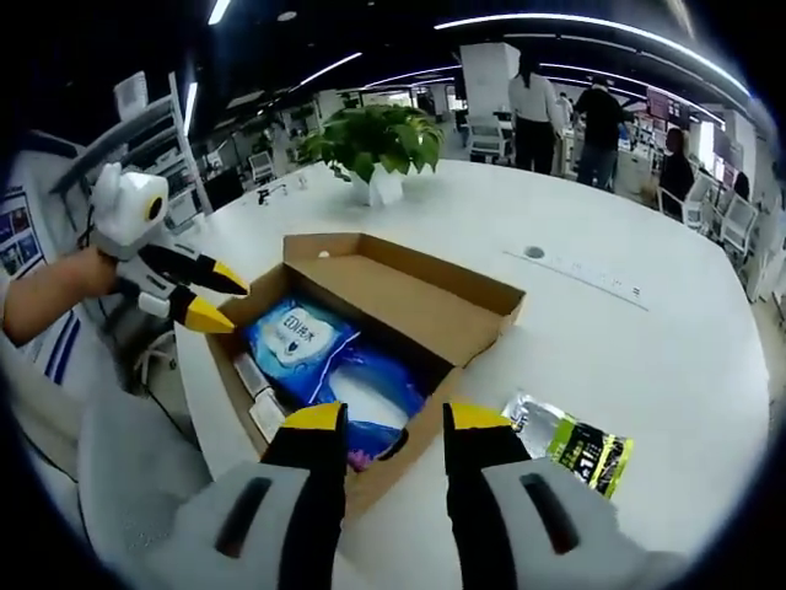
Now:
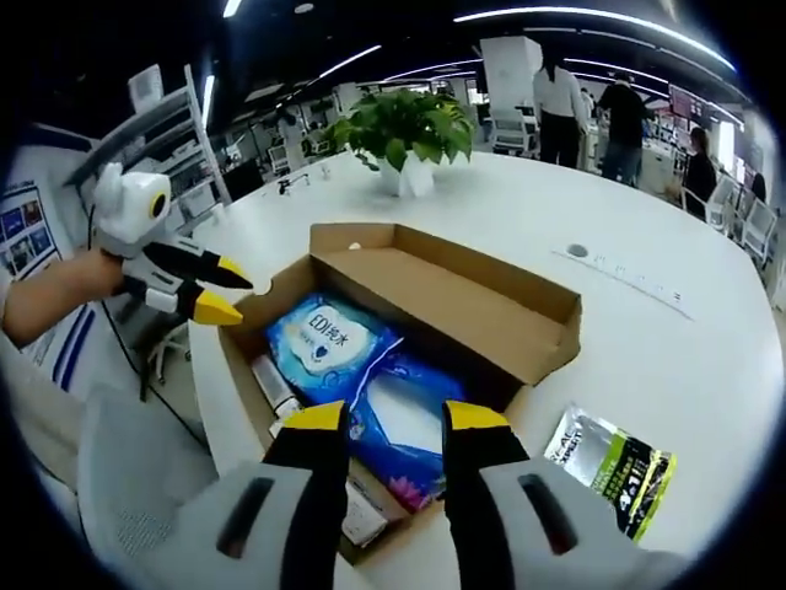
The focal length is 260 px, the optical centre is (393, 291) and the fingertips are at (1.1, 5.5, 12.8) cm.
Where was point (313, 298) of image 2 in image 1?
[287, 301]
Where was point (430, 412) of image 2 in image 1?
[382, 394]
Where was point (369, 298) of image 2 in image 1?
[333, 300]
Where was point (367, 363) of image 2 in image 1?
[328, 354]
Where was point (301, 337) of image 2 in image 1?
[276, 335]
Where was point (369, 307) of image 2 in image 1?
[333, 308]
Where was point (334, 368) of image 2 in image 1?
[303, 360]
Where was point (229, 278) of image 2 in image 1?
[222, 283]
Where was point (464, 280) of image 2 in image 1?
[419, 282]
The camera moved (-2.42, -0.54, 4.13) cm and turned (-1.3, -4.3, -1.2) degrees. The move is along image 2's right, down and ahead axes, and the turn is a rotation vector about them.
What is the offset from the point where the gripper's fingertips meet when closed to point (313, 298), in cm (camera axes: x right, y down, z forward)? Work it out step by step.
In image 1: (287, 301)
Lens distortion: small
Without the rotation = (287, 301) rotated by (1.3, 4.3, 1.2) degrees = (309, 293)
Parallax in y = 293 − 298 = -5 px, too small to triangulate
Depth ≈ 34.1 cm
Right of the camera ≈ -10.9 cm
Down from the camera ≈ 1.0 cm
From the fingertips = (right, down, depth) − fingertips = (-10.9, 1.0, 34.1) − (1.1, 5.5, 12.8) = (-12.0, -4.5, 21.3) cm
Between the fingers? no
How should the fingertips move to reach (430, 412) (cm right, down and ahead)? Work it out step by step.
In image 1: (382, 394)
Lens distortion: too large to triangulate
Depth ≈ 18.5 cm
Right of the camera ≈ 2.9 cm
Down from the camera ≈ 9.5 cm
From the fingertips = (right, down, depth) − fingertips = (2.9, 9.5, 18.5) − (1.1, 5.5, 12.8) = (1.8, 4.0, 5.7) cm
Between the fingers? no
